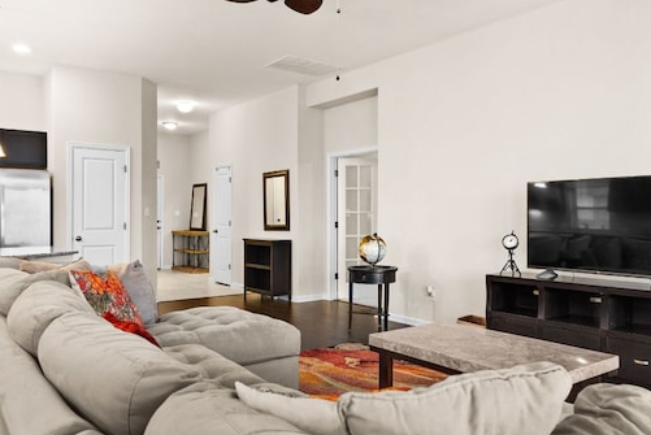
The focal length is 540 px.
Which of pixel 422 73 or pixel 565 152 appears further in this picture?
pixel 422 73

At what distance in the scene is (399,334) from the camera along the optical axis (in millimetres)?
3150

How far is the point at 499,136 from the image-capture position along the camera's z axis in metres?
4.85

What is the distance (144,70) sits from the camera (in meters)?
6.67

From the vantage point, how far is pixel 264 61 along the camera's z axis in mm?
6264

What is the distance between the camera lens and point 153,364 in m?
1.14

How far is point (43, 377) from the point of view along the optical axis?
4.69 ft

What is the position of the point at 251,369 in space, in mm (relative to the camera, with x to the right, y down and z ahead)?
(-410, 844, 3028)

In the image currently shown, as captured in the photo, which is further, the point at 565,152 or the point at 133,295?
the point at 565,152

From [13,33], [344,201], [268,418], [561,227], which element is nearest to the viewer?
[268,418]

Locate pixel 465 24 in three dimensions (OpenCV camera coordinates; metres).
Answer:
(1.29, -1.77, 4.93)

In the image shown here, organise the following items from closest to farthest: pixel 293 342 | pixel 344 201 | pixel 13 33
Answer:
1. pixel 293 342
2. pixel 13 33
3. pixel 344 201

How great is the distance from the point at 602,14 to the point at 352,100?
334 cm

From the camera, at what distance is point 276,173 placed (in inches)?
303

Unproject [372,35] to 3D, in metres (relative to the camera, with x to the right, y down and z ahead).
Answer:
(0.46, -1.79, 5.32)

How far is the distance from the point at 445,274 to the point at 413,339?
2.47 metres

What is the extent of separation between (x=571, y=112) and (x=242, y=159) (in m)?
5.44

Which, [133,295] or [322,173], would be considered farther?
[322,173]

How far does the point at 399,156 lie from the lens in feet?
19.5

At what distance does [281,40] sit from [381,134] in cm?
152

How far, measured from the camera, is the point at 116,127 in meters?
6.81

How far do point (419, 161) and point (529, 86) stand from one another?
4.69 ft

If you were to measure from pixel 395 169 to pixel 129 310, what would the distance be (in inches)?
146
